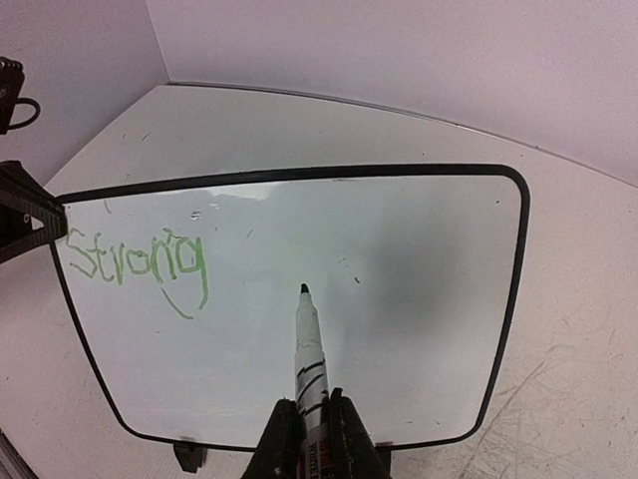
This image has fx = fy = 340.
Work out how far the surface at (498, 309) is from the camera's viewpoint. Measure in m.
0.189 m.

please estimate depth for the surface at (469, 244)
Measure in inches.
7.0 in.

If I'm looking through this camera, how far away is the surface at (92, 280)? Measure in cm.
19.3 cm.

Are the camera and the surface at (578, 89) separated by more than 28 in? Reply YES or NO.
NO.

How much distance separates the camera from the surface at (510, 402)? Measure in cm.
25.7 cm.

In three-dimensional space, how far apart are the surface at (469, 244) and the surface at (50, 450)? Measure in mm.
438 mm.

